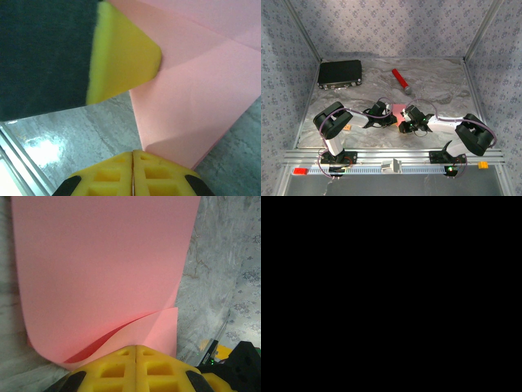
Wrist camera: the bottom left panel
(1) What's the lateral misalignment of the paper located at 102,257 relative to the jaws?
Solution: 1.3 cm to the left.
